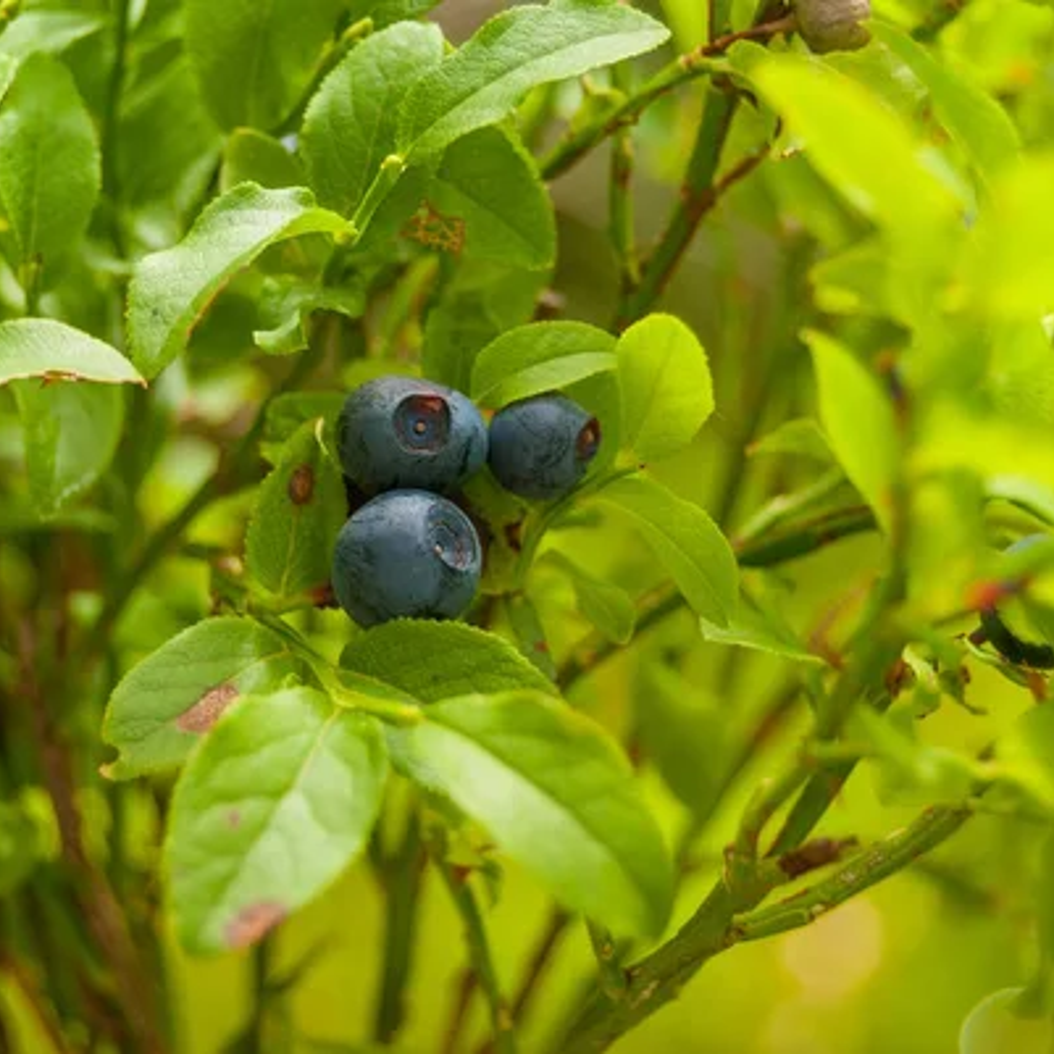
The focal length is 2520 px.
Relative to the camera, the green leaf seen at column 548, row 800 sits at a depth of 11.7 cm.
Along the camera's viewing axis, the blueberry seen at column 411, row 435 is 13.8 cm out.
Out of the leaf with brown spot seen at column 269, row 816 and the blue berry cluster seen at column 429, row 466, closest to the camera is the leaf with brown spot.
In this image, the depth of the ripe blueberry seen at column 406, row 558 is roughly 13.3 cm.
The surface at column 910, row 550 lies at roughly 11.6 cm from the camera.
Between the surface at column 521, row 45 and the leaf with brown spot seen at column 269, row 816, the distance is 4.7 cm.
